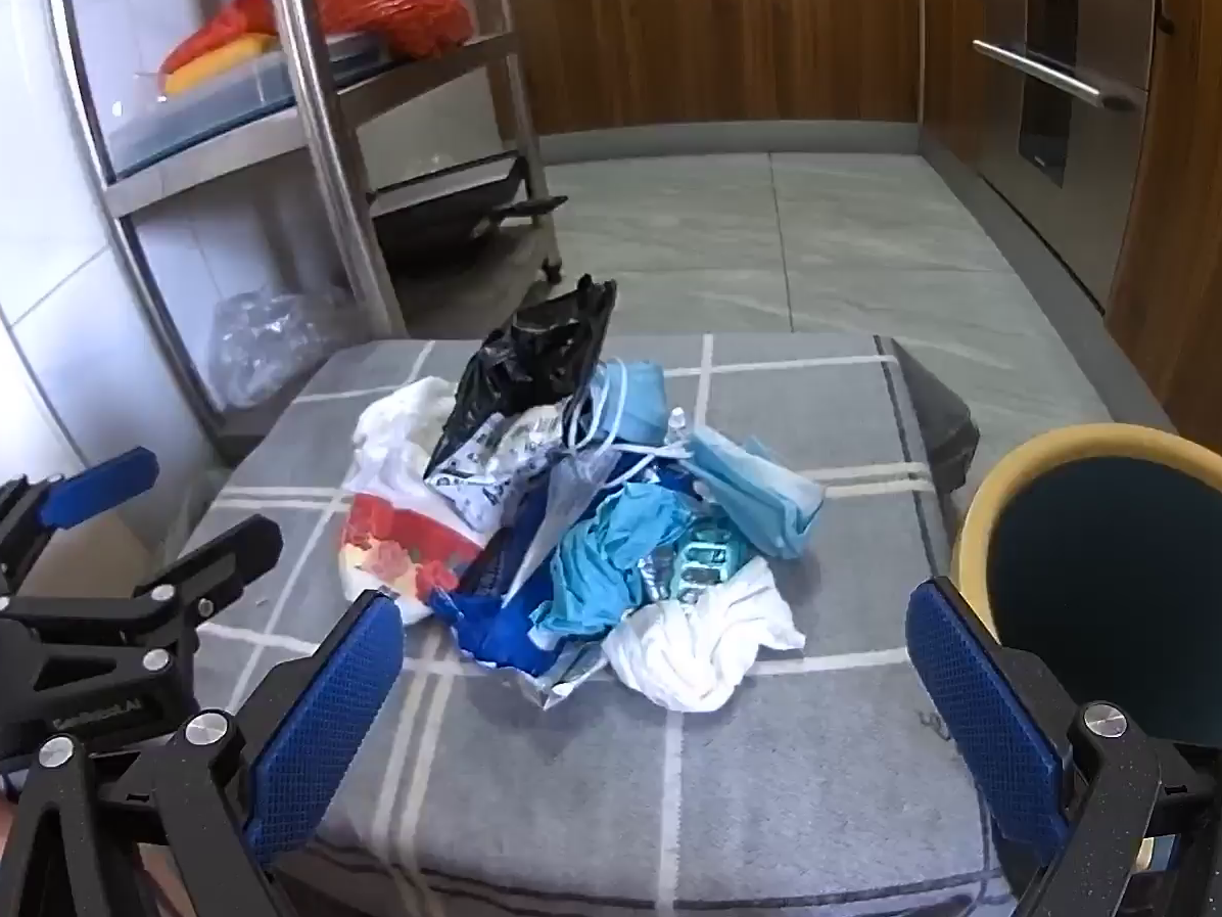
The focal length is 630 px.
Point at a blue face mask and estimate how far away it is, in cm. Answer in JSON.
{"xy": [771, 505], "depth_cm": 30.2}
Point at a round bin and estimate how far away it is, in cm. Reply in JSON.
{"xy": [1124, 555], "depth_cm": 34.5}
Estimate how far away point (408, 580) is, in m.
0.310
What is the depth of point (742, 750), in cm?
24.7
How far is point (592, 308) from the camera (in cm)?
31.1
